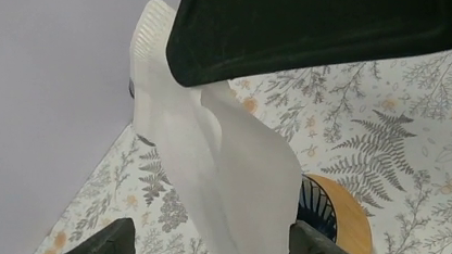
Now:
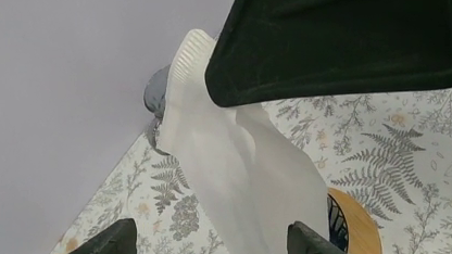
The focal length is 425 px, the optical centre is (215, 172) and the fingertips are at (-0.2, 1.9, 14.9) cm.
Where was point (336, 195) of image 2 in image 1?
[324, 184]
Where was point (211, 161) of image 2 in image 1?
[181, 146]
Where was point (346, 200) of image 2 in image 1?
[335, 188]
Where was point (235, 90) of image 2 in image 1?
[198, 67]
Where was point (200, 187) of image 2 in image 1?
[174, 174]
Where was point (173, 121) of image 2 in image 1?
[143, 105]
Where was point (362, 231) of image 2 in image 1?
[351, 220]
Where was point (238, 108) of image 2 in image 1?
[203, 87]
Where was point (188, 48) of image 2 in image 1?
[148, 21]
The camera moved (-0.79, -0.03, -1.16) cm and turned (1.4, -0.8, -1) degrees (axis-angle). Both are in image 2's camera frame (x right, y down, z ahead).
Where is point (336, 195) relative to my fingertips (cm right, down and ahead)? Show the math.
Match in image 1: (324, 184)
Lens distortion: small
With the camera's turn undone = (324, 184) rotated by (-1.4, 0.8, 1) degrees = (330, 196)
Disparity in x = 330 − 336 = -6 px, too small to triangulate
Depth by eye ≈ 37.6 cm
Right of the camera = (x − centre x) × depth ÷ focal length = (336 − 215) × 37.6 ÷ 425 = 10.7 cm
Down from the camera = (y − centre y) × depth ÷ focal length = (195 − 172) × 37.6 ÷ 425 = 2.0 cm
From the fingertips = (right, down, depth) − fingertips = (10.7, 2.0, 37.6) − (-0.2, 1.9, 14.9) = (10.9, 0.1, 22.7) cm
Between the fingers? no
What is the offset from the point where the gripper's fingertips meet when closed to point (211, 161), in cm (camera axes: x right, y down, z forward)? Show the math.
Match in image 1: (181, 146)
Lens distortion: small
With the camera's turn undone = (181, 146) rotated by (-1.4, 0.8, 1) degrees = (187, 156)
Disparity in x = 187 − 211 = -24 px
Pixels from centre = 187 − 215 = -28 px
Depth = (focal length × move right − pixels from centre × move ahead) ÷ disparity = (425 × (-0.79) − (-28) × (-1.16)) ÷ (-24) = (-335.75 − 32.48) ÷ (-24) = -368.23 ÷ (-24) = 15.3 cm
Right of the camera = (x − centre x) × depth ÷ focal length = (211 − 215) × 15.3 ÷ 425 = -0.1 cm
Down from the camera = (y − centre y) × depth ÷ focal length = (161 − 172) × 15.3 ÷ 425 = -0.4 cm
From the fingertips = (right, down, depth) − fingertips = (-0.1, -0.4, 15.3) − (-0.2, 1.9, 14.9) = (0.1, -2.3, 0.4) cm
Between the fingers? no
